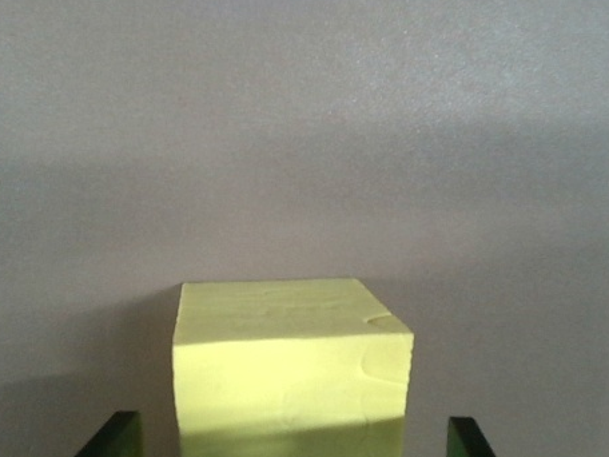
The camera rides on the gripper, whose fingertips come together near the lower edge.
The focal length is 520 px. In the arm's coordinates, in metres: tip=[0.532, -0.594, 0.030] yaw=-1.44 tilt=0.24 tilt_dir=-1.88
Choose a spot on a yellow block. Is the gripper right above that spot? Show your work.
Yellow block: at (293, 424)
Where the gripper would land: (296, 443)
Gap right in the picture ≈ -0.005 m
Gap up in the picture ≈ 0.023 m
Picture right, in the arm's axes = (cos(yaw), sin(yaw)) = (cos(-1.44), sin(-1.44)) = (0.130, -0.991)
Picture up, in the arm's axes = (-sin(yaw), cos(yaw)) = (0.991, 0.130)
Move = gap right · picture right + gap up · picture up = -0.005 · (0.130, -0.991) + 0.023 · (0.991, 0.130) = (0.022, 0.008) m
New position = tip + move = (0.532, -0.594) + (0.022, 0.008) = (0.554, -0.586) m
Distance to move = √(0.022² + 0.008²) = 0.023 m
Lined up (within 0.02 m)? 0.023 ≥ 0.02, so no
